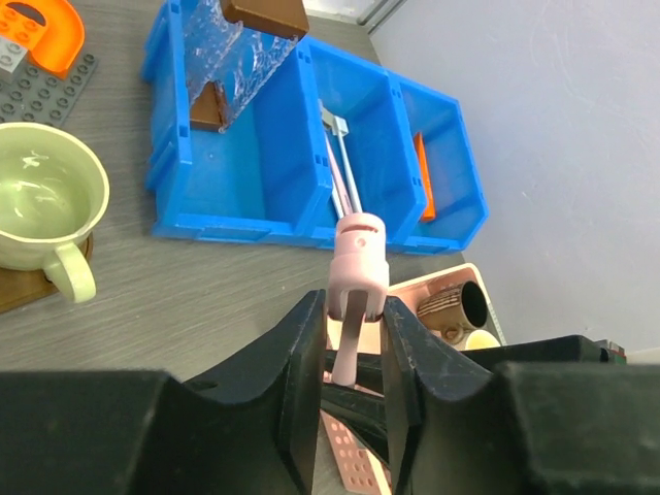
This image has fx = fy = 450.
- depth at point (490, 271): 30.9 in
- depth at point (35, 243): 11.9 in
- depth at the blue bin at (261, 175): 22.2 in
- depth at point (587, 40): 23.6 in
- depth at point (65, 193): 15.0 in
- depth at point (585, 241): 25.9 in
